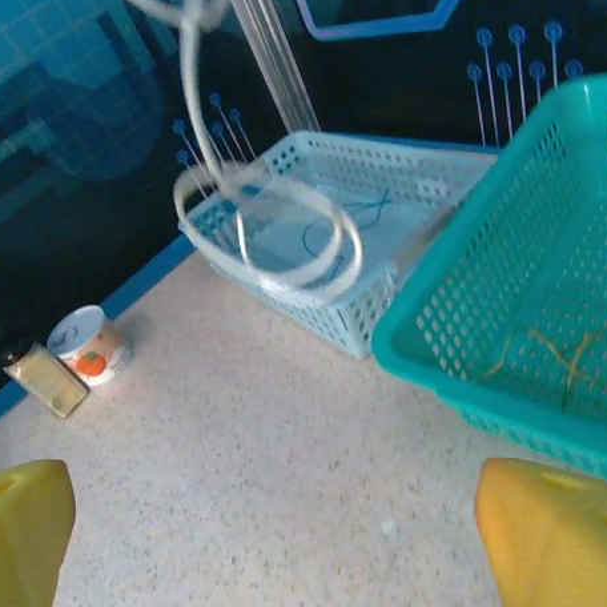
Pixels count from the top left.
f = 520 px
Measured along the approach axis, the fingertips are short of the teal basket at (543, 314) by 11.8 inches.
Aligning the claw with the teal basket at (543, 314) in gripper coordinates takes 8.7 inches to the right and 5.1 inches down.
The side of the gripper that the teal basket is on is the right.
